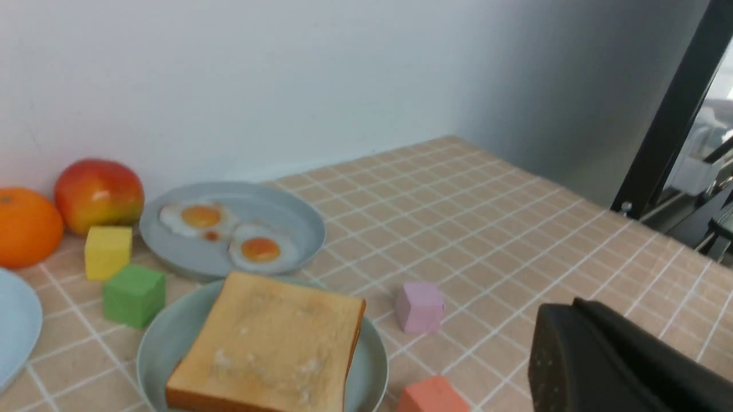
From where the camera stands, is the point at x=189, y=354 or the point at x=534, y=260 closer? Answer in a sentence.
The point at x=189, y=354 sits closer.

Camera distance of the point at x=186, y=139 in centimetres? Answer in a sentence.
It's roughly 58.3 cm from the lens.

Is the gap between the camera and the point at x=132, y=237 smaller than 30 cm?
No.

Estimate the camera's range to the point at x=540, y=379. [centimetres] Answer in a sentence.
The camera is 10.9 cm from the point at x=540, y=379.

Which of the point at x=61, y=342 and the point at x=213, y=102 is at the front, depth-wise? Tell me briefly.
Should be the point at x=61, y=342.

